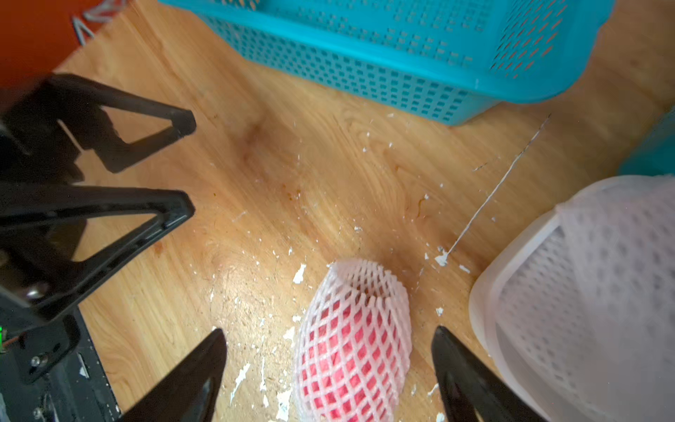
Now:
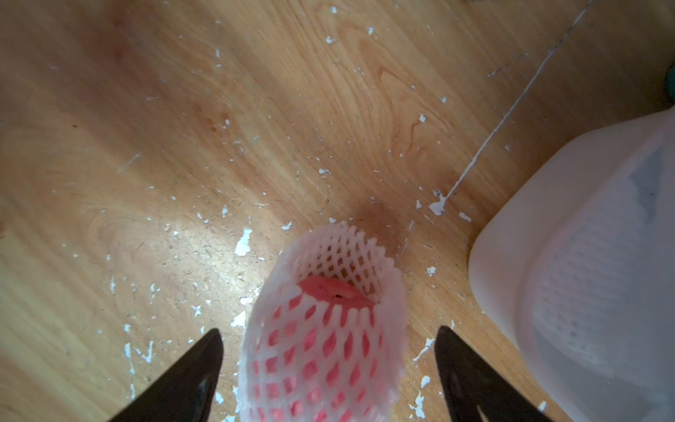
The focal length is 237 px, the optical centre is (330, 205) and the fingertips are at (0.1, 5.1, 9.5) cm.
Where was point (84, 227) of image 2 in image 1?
[205, 254]
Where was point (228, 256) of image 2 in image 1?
[288, 283]
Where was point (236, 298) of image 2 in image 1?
[289, 315]
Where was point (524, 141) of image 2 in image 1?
[507, 214]
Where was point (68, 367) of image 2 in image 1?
[170, 354]
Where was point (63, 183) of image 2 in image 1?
[200, 226]
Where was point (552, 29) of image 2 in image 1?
[516, 142]
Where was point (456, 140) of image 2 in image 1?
[452, 212]
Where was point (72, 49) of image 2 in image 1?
[223, 155]
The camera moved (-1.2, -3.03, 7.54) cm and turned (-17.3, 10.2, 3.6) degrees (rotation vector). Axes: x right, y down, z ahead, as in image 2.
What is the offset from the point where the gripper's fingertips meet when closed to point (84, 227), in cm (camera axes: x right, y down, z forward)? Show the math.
Match in image 1: (205, 254)
Lens distortion: small
Without the rotation = (205, 254) rotated by (17.3, -10.2, -3.6) degrees = (150, 193)
Disparity in x = 150 - 84 = 66 px
Pixels from centre = 150 - 330 = -180 px
Depth = (focal length × move right - pixels from centre × move ahead) / disparity = (237 × (-1.2) - (-180) × 7.54) / 66 = (-284.4 - (-1357.2)) / 66 = 1072.8 / 66 = 16.3 cm
Right of the camera = (x - centre x) × depth / focal length = (84 - 330) × 16.3 / 237 = -16.9 cm
Down from the camera = (y - centre y) × depth / focal length = (227 - 205) × 16.3 / 237 = 1.5 cm
Offset = (right, down, depth) - fingertips = (-16.9, 1.5, 16.3) - (0.1, 5.1, 9.5) = (-17.0, -3.6, 6.8) cm
Between the fingers? no
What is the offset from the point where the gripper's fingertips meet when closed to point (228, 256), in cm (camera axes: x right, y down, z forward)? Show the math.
Match in image 1: (288, 283)
Lens distortion: small, but non-square pixels can throw off triangulation
Depth by eye ≈ 17.0 cm
Right of the camera ≈ -7.3 cm
Down from the camera ≈ 3.4 cm
Offset = (right, down, depth) - fingertips = (-7.3, 3.4, 17.0) - (0.1, 5.1, 9.5) = (-7.4, -1.7, 7.5) cm
Between the fingers? no
